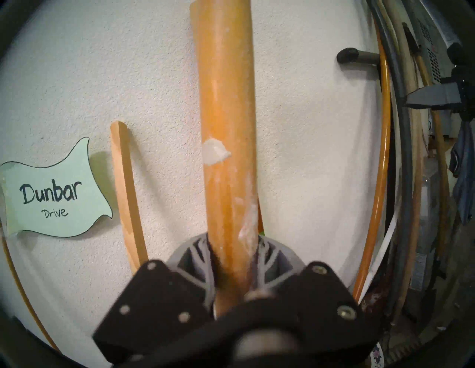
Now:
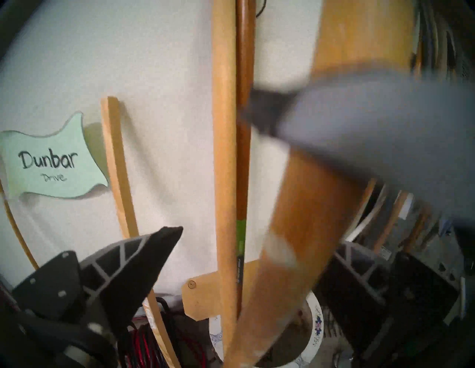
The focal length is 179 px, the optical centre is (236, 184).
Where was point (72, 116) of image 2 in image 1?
[78, 142]
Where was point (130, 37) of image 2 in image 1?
[135, 68]
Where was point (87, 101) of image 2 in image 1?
[93, 128]
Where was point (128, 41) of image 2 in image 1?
[133, 72]
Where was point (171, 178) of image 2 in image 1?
[181, 206]
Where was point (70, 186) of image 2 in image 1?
[72, 222]
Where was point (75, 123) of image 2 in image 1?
[80, 149]
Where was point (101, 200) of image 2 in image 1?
[105, 239]
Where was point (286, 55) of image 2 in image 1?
[274, 76]
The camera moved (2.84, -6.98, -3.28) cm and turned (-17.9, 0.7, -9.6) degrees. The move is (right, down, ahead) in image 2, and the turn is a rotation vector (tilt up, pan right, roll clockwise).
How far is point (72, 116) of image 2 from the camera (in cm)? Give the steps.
Same point in image 1: (78, 142)
Lens distortion: too large to triangulate
Estimated depth ~ 23.8 cm
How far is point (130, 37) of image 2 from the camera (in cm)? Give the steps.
Same point in image 1: (135, 68)
Lens distortion: too large to triangulate
Estimated depth ~ 21.9 cm
